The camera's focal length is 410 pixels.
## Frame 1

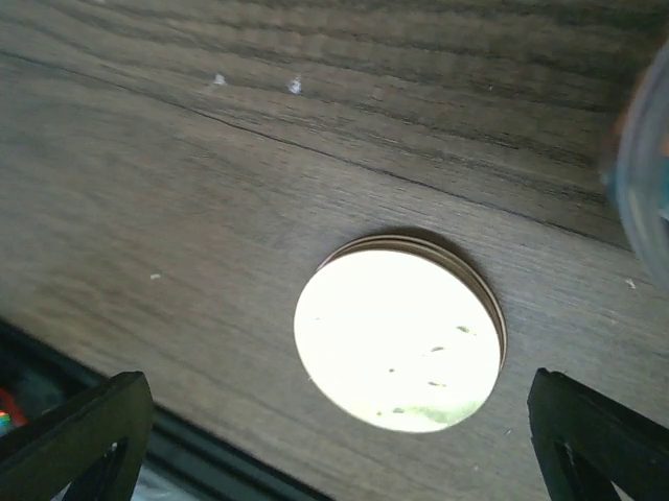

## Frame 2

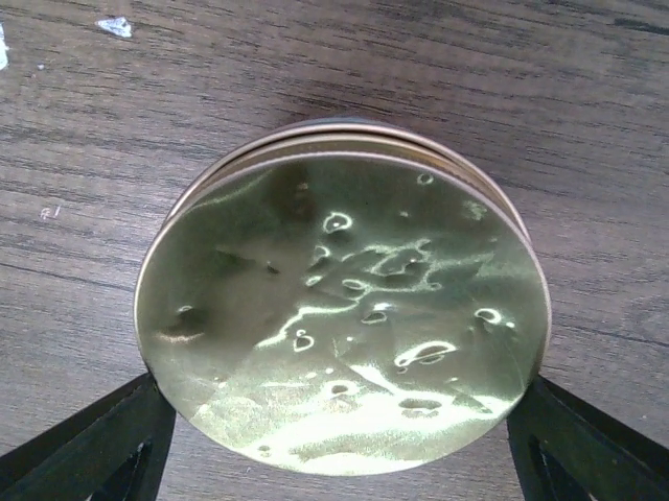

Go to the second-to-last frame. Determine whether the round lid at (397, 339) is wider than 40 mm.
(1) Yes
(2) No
1
